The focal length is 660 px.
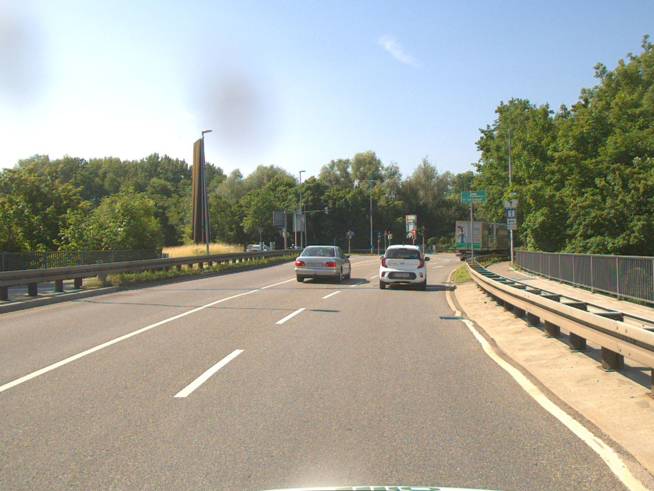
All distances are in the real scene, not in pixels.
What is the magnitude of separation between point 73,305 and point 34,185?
19736 mm

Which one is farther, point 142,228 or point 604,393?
point 142,228

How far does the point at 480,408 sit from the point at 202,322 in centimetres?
739

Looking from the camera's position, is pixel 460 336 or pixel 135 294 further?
pixel 135 294

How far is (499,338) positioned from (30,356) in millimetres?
6776

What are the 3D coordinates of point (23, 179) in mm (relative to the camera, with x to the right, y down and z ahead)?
(-14087, -2916, 31253)

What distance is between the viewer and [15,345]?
975cm

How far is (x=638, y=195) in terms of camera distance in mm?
30611

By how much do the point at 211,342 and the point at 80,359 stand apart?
6.71 ft

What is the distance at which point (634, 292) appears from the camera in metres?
14.0

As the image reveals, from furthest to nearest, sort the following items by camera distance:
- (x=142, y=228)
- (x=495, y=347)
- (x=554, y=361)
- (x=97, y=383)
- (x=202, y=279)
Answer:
(x=142, y=228) → (x=202, y=279) → (x=495, y=347) → (x=554, y=361) → (x=97, y=383)

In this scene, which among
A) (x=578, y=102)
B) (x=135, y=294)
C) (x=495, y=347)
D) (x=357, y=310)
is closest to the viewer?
(x=495, y=347)

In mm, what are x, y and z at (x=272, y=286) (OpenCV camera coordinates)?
(-1890, 1368, 23189)

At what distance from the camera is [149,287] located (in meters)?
21.7

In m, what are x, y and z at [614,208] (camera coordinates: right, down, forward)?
(13.25, -1.64, 29.86)

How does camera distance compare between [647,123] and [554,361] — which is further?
[647,123]

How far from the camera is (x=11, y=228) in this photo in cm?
2993

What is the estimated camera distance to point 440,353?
9.21 m

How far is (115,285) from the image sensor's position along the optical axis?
20610mm

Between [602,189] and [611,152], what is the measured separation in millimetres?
2471

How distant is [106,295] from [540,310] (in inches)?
513

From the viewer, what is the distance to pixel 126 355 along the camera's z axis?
8920 millimetres

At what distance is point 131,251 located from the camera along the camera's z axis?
96.6 ft
